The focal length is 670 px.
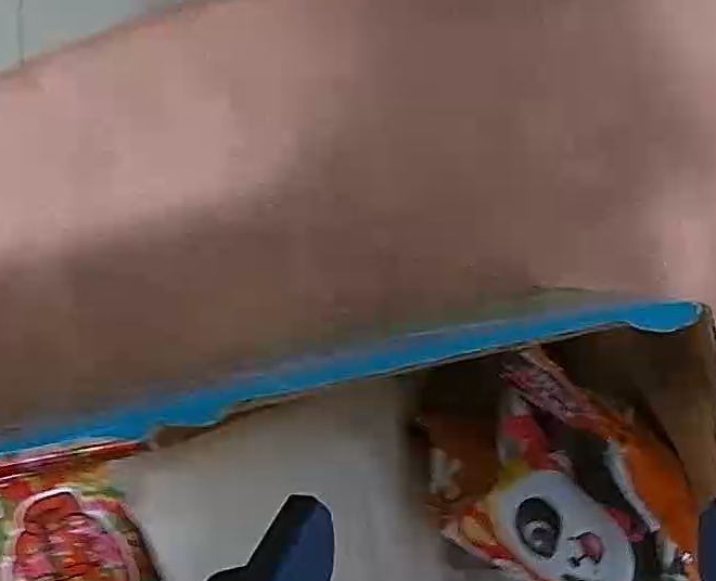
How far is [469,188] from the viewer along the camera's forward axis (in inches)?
9.31

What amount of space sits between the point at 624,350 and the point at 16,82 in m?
0.243

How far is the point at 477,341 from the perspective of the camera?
0.421ft

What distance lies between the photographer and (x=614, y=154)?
0.236m

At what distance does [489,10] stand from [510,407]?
0.157 metres

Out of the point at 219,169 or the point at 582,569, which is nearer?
the point at 582,569

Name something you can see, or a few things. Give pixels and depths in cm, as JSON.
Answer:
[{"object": "panda bag", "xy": [572, 513], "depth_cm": 13.9}]

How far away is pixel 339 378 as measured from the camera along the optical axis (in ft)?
0.433

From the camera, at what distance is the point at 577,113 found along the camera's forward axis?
0.772 feet

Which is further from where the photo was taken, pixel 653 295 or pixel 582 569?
pixel 653 295

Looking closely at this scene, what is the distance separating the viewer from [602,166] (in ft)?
0.776

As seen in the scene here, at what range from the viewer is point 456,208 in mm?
237

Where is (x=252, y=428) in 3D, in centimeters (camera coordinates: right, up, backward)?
(-3.2, -4.0, -19.1)

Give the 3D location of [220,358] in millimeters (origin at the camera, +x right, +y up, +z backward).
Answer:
(-50, -24, -237)

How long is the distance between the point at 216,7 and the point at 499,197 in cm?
13.2

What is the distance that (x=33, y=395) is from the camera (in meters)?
0.236

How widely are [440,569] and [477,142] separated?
14.8 centimetres
